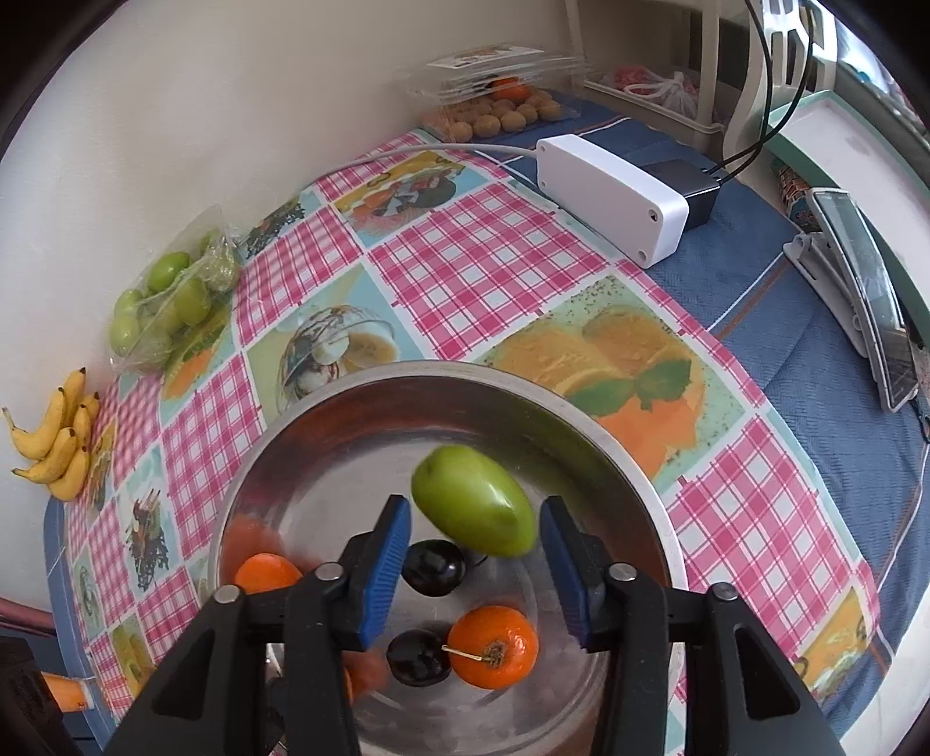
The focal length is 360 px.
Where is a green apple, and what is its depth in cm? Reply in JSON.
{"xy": [474, 509], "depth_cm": 11.8}
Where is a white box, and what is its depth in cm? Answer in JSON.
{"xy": [611, 197], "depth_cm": 17.9}
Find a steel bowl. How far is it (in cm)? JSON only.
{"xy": [611, 459], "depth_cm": 12.8}
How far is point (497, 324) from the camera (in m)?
0.199
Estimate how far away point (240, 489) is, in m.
0.160
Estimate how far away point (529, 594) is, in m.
0.146
